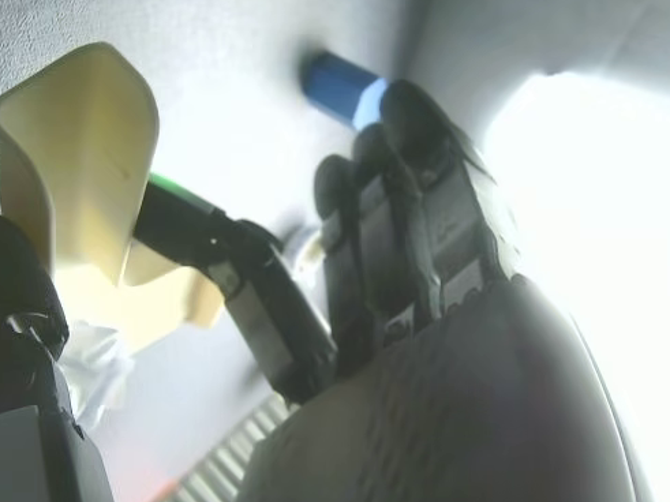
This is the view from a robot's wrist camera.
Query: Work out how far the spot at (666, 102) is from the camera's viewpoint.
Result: Somewhere near 25.3 cm.
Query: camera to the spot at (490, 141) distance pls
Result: 33.8 cm or so.
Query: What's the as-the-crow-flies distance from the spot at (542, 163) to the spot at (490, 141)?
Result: The distance is about 4.1 cm.
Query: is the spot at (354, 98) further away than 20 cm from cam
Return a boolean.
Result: True
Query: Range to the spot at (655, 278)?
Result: Somewhere near 31.1 cm.
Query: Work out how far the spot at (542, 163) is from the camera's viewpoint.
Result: Close to 32.0 cm.
